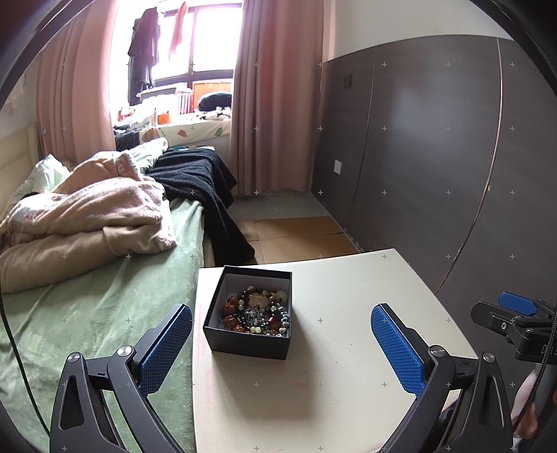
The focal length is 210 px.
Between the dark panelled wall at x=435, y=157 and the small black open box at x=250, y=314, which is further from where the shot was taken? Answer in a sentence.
Of the pair the small black open box at x=250, y=314 and the dark panelled wall at x=435, y=157, the one farther out is the dark panelled wall.
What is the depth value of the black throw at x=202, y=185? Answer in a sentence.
From where the picture was taken, the black throw at x=202, y=185 is about 707 mm away.
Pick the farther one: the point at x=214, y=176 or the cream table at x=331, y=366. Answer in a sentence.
From the camera's viewpoint, the farther of the point at x=214, y=176 and the cream table at x=331, y=366 is the point at x=214, y=176.
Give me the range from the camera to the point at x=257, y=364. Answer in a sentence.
The distance between the lens and the point at x=257, y=364 is 247 mm.
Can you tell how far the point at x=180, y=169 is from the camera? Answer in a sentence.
The estimated depth of the point at x=180, y=169 from the camera is 914 mm.
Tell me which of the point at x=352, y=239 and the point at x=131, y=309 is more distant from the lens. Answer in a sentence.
In terms of distance to the camera, between the point at x=352, y=239 and the point at x=131, y=309 the larger belongs to the point at x=352, y=239.
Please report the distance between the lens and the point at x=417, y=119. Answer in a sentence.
The image puts the point at x=417, y=119 at a depth of 635 mm.
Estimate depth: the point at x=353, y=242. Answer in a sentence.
The camera sees the point at x=353, y=242 at a depth of 1273 mm.
